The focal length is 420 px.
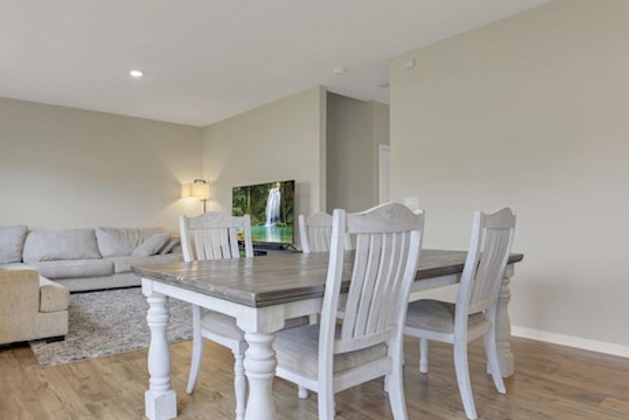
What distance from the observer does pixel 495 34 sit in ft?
11.7

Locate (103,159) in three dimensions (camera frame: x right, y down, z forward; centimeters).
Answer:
(-311, -74, 589)

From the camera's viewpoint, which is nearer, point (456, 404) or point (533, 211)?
point (456, 404)

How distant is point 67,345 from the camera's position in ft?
9.27

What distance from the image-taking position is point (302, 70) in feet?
14.7

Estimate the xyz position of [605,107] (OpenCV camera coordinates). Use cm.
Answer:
(198, -70, 307)

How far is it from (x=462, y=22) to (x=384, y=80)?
1366mm

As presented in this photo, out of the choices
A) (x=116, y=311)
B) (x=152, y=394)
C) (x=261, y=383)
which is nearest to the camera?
(x=261, y=383)

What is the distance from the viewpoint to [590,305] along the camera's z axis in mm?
3084

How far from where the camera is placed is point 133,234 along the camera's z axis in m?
5.85

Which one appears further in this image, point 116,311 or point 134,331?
point 116,311

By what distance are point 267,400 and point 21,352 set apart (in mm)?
2397

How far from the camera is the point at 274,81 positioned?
479 cm

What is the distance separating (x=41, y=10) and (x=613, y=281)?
178 inches

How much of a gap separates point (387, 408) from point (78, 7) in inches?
133

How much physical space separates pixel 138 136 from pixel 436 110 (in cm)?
447

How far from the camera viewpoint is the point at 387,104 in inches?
235

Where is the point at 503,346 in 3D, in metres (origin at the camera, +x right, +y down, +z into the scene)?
(1.08, 0.79, 2.48)

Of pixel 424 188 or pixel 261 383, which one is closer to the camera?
pixel 261 383

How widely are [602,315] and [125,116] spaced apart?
20.1ft

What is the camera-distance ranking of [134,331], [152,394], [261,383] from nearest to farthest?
[261,383], [152,394], [134,331]

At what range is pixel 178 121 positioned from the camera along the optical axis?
6.53 m

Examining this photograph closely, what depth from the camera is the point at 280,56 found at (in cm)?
410
